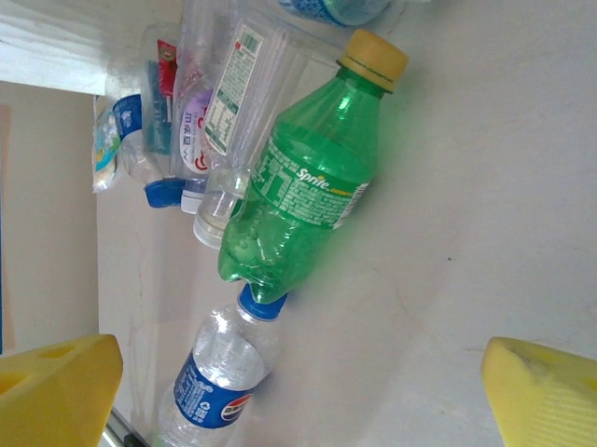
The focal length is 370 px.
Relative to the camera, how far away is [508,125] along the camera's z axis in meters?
0.16

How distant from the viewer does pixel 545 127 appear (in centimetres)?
15.3

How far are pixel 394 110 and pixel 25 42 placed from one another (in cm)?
34.1

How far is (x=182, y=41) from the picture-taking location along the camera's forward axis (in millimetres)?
280

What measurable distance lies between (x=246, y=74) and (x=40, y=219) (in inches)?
23.44

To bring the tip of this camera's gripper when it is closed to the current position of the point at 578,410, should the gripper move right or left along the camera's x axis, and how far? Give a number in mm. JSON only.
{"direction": "right", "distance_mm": 48}

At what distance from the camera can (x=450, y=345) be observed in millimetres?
182

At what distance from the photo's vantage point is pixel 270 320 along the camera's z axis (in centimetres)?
25.4

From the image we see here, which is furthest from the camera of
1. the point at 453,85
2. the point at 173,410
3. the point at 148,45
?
the point at 148,45

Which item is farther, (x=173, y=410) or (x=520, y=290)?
(x=173, y=410)

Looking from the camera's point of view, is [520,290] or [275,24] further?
[275,24]

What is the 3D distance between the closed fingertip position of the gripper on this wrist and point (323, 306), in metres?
0.15

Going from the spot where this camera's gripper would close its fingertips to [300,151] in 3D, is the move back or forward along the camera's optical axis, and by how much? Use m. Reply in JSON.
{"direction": "forward", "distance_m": 0.082}

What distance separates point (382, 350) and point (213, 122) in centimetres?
17.4

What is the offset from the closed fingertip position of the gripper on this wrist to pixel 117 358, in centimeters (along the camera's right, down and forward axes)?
(-4.8, 0.1, 0.1)

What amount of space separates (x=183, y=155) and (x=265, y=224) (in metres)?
0.12

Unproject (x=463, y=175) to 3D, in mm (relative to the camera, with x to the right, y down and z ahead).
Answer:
(81, -23, 177)

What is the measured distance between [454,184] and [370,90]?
6.2 centimetres

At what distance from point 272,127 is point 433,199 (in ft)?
0.32

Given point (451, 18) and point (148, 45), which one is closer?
point (451, 18)

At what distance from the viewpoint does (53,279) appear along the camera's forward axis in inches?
25.07

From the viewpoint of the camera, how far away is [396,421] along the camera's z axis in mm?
204

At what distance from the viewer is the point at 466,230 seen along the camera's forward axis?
0.18 m

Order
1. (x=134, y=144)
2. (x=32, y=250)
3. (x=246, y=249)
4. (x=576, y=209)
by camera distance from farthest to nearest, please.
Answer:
(x=32, y=250) > (x=134, y=144) > (x=246, y=249) > (x=576, y=209)

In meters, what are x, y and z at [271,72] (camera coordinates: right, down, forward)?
(-0.013, -0.081, 0.196)

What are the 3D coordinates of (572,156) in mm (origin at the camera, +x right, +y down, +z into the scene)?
(111, -27, 146)

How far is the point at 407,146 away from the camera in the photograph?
19.9 centimetres
